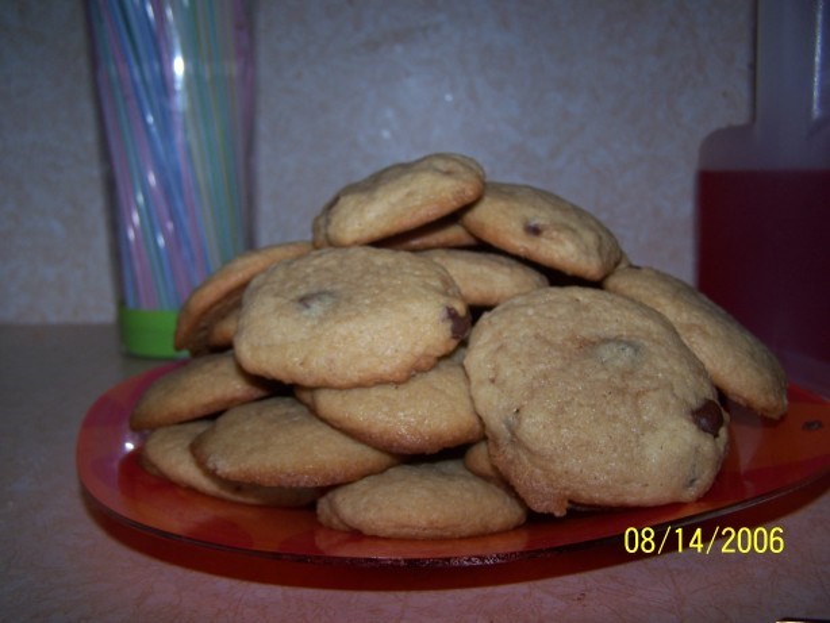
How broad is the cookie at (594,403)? 7.5 centimetres
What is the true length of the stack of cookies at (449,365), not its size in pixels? 17.9 centimetres
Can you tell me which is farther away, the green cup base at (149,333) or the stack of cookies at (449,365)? the green cup base
